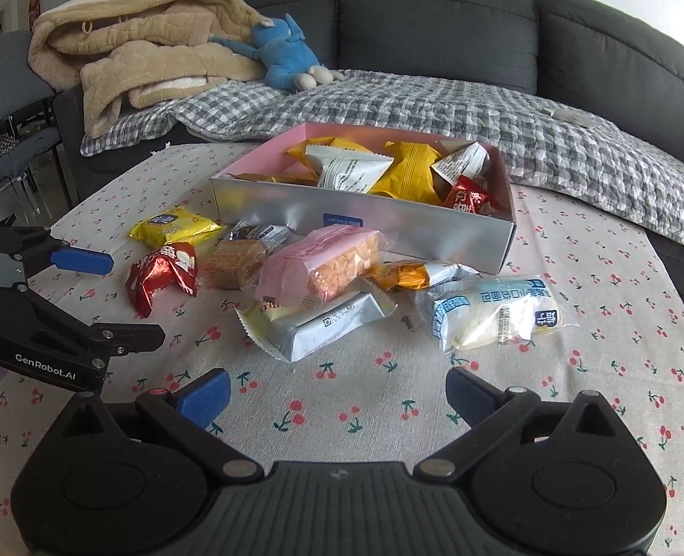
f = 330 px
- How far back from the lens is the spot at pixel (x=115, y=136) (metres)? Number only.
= 0.611
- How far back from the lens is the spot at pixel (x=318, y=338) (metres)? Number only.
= 0.165
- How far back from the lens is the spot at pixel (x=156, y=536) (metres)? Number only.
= 0.033
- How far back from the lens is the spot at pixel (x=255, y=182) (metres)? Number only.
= 0.254
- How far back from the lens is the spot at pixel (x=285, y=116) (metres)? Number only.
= 0.460
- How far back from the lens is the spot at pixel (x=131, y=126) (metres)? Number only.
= 0.593
